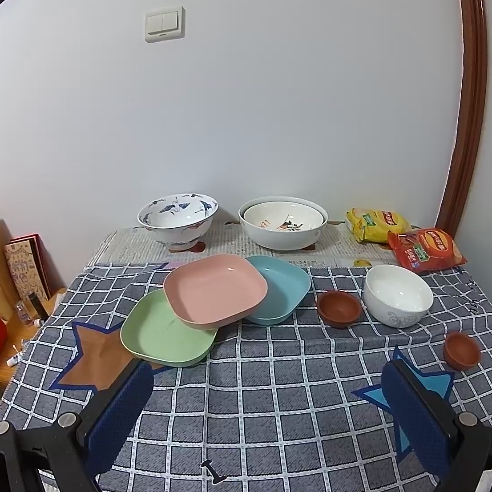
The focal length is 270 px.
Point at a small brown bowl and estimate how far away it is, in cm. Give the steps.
Location: (338, 308)
Edge pixels: (316, 305), (360, 313)
Size in the image = √((360 − 316)² + (313 − 305)²) = 45 px
Physical size ≈ 7.1 cm
Depth = focal length × physical size ÷ size in the image = 270 × 7.1 ÷ 45 = 42.6 cm
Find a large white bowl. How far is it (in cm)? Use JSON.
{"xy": [397, 297], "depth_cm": 44.3}
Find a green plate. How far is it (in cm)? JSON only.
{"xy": [155, 336], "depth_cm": 38.4}
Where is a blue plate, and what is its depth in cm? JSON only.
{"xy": [288, 284], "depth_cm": 47.7}
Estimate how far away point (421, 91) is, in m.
0.51
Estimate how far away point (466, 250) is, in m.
0.67
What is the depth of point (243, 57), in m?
0.45
